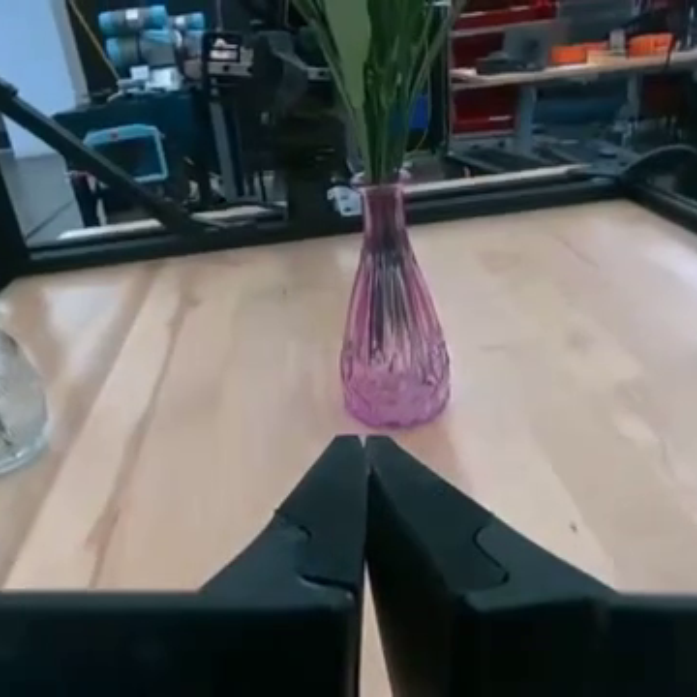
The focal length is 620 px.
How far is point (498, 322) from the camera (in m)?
0.487
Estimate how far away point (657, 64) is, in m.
2.818
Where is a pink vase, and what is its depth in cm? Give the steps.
Position in the image: (395, 359)
Edge pixels: (383, 184), (398, 426)
Size in the image = √((398 - 383)² + (426 - 184)²) = 242 px
Real size ≈ 14.3 cm
Distance = focal length × real size / size in the image = 620 × 14.3 / 242 = 36.6 cm
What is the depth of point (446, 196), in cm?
75.6
